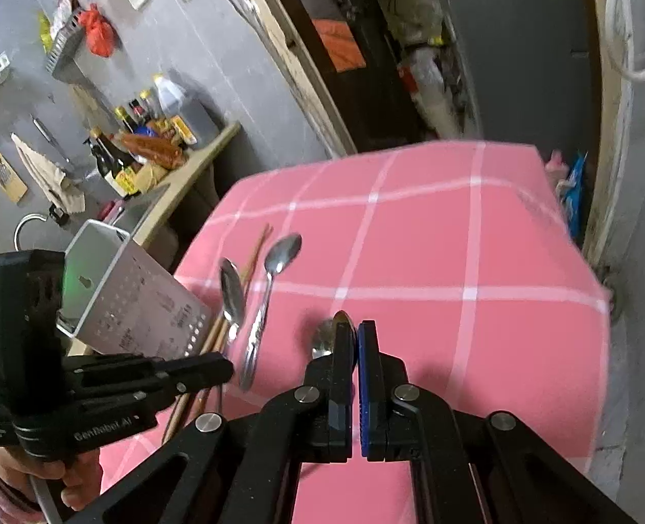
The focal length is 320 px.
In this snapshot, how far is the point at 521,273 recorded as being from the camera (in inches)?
6.92

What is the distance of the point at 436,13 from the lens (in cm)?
123.4

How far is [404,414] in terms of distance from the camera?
0.074 metres

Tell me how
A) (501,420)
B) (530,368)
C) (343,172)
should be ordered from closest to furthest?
1. (501,420)
2. (530,368)
3. (343,172)

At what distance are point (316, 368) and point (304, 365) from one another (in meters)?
0.146

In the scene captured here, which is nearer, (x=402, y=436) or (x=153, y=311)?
(x=402, y=436)

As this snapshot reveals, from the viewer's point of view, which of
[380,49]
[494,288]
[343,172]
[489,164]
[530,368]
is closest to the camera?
[530,368]

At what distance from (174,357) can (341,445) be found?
0.920 ft

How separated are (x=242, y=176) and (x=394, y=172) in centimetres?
75.6

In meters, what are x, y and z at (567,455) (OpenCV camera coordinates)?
(0.127, 0.107, 0.104)

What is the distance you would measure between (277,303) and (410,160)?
199 millimetres

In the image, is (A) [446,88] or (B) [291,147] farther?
(A) [446,88]

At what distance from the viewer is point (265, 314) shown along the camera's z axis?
28.6 cm

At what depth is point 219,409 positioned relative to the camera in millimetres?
254

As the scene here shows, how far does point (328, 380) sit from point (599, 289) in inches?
7.66

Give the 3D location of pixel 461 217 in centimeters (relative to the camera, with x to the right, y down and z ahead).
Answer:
(10.7, -3.4, 22.4)

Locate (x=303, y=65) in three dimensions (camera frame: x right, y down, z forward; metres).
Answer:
(-0.050, -0.445, 0.615)

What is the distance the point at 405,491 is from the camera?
13.4 centimetres

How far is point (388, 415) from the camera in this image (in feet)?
0.247

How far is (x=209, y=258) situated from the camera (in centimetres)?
39.8

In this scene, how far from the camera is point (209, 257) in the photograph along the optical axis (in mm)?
402

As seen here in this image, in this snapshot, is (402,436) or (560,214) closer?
(402,436)

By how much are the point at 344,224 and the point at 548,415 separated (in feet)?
0.769
